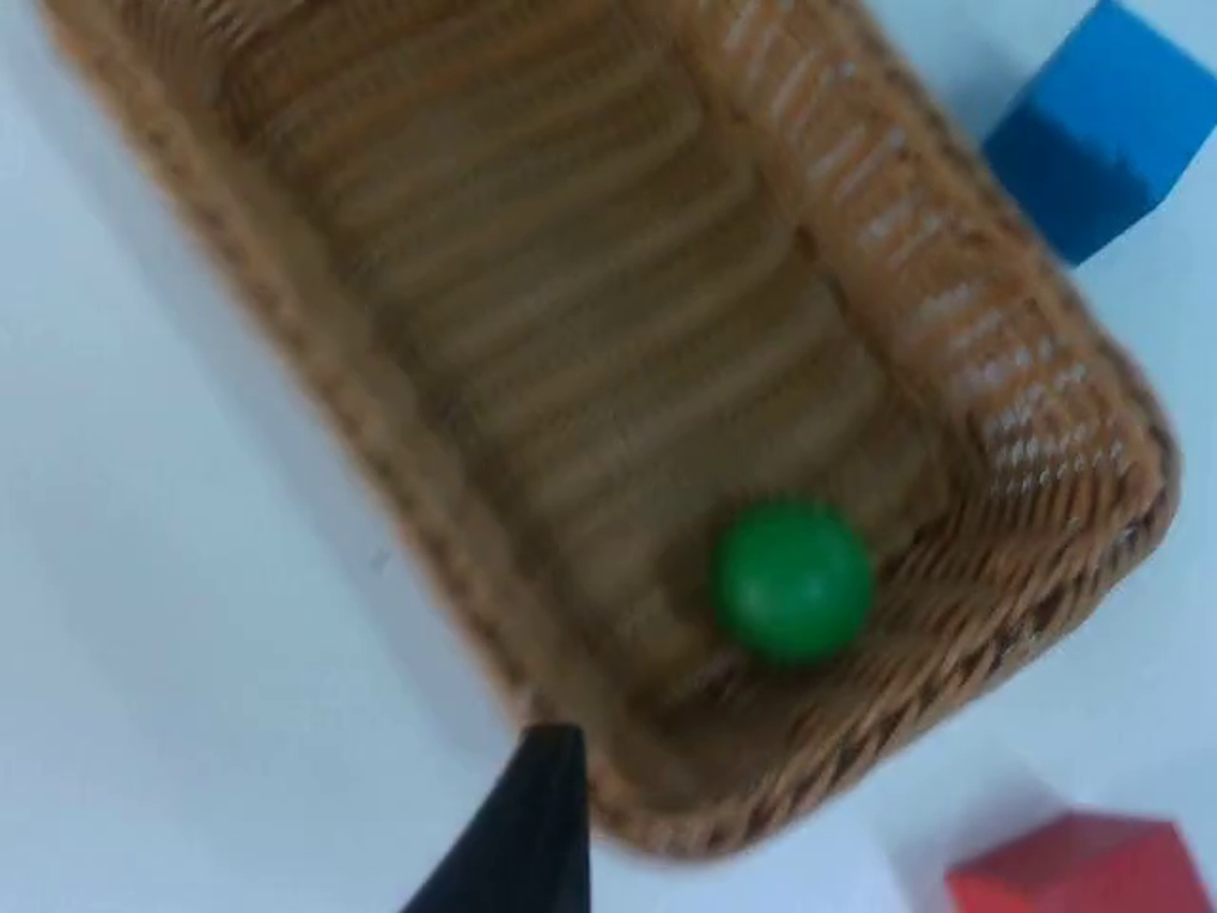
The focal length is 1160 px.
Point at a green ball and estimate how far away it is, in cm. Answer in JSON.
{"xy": [792, 584], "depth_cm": 31.3}
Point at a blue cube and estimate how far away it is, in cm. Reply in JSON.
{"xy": [1117, 115], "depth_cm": 33.3}
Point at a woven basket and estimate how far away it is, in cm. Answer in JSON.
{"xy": [611, 271], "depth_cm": 34.4}
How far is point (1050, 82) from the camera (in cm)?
33.3
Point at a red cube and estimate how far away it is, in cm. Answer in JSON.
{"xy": [1088, 864], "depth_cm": 30.1}
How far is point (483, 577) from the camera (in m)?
0.272
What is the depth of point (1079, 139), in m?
0.332
